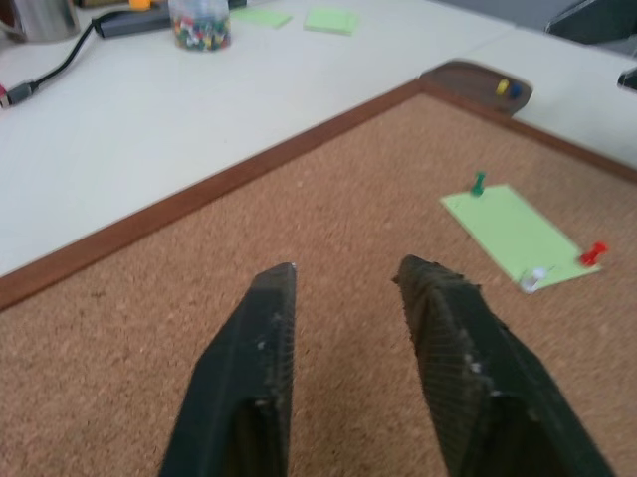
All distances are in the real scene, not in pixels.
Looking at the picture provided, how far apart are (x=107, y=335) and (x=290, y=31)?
0.422 meters

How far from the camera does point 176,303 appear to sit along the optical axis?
171mm

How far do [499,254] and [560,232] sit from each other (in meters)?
0.048

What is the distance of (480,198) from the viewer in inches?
9.39

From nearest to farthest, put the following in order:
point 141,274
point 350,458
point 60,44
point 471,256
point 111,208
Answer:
point 350,458 < point 141,274 < point 471,256 < point 111,208 < point 60,44

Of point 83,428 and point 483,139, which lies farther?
point 483,139

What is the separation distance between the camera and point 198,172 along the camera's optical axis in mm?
251

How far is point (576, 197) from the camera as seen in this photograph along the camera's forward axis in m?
0.247

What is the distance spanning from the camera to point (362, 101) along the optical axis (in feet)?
1.119

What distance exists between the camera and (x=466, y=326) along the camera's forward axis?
7.2 centimetres

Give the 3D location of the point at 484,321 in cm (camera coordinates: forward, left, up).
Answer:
(7.4, -3.1, -1.5)

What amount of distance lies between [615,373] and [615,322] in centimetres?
2.9

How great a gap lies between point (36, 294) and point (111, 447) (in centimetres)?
8.1

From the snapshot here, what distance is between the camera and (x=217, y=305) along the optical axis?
0.172m

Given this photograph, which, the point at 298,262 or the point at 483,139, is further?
the point at 483,139

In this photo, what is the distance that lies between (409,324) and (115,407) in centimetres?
10.8

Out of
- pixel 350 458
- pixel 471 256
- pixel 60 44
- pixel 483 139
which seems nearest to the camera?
pixel 350 458

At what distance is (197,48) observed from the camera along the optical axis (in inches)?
15.70

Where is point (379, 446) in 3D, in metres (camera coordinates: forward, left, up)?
(0.136, -0.021, -0.071)

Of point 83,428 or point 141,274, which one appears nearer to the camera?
point 83,428

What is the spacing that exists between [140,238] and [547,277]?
0.205 meters

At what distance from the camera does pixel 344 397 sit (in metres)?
0.147

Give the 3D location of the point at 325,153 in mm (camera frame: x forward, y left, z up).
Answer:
(261, -5, 58)
